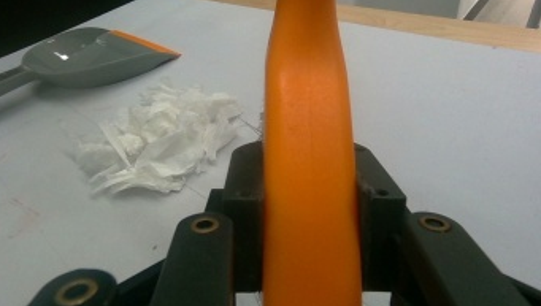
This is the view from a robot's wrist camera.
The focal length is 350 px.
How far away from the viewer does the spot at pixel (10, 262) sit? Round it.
Approx. 23 cm.

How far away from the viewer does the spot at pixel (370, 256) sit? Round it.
Approx. 8 cm.

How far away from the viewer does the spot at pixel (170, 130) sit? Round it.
Approx. 27 cm.

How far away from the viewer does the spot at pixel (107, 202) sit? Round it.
Approx. 26 cm.

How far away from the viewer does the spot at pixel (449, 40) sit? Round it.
Approx. 37 cm.

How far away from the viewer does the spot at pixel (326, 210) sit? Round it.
Approx. 8 cm.

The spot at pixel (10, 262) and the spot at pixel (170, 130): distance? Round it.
Approx. 14 cm.

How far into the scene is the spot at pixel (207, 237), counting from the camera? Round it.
Approx. 7 cm.

